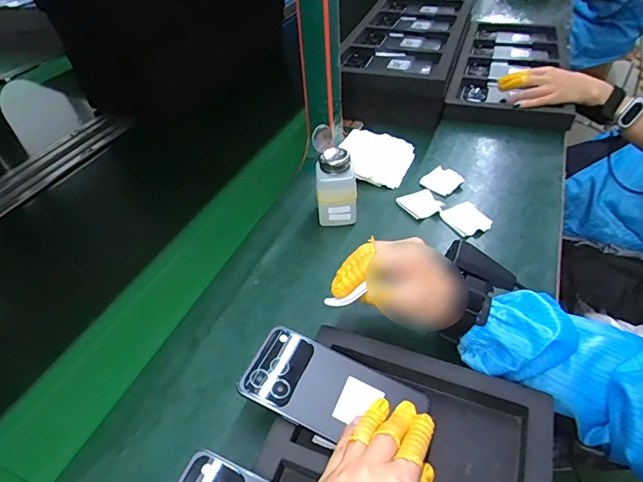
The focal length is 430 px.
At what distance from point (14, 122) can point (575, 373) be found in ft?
4.955

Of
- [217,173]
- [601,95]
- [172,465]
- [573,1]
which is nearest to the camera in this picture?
[172,465]

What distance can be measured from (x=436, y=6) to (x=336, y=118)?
0.509 meters

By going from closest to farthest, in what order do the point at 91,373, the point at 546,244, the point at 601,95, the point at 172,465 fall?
the point at 172,465, the point at 91,373, the point at 546,244, the point at 601,95

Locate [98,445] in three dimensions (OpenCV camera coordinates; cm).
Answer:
(-20.5, 18.8, 39.6)

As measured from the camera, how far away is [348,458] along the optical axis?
31.5 cm

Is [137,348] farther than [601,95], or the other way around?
[601,95]

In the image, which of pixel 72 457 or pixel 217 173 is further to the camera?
pixel 217 173

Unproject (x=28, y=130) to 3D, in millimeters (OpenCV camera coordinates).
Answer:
(-874, -330, 1287)

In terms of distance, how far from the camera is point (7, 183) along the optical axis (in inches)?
30.05

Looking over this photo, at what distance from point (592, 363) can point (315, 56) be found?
19.27 inches

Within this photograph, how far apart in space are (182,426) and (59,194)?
39.55 inches

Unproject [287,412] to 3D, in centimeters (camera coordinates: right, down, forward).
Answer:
(-3.0, 14.8, 37.1)

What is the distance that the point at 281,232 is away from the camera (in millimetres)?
593

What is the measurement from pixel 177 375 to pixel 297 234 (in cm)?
23.6

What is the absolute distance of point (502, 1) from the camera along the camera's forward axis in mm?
1103

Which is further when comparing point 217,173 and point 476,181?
point 217,173

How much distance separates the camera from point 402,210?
2.008 ft

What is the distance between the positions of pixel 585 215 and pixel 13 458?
97.6cm

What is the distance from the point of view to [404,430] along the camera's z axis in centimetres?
34.0

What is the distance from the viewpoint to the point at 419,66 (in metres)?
0.766

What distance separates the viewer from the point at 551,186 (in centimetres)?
62.5

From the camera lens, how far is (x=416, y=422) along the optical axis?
1.163 ft
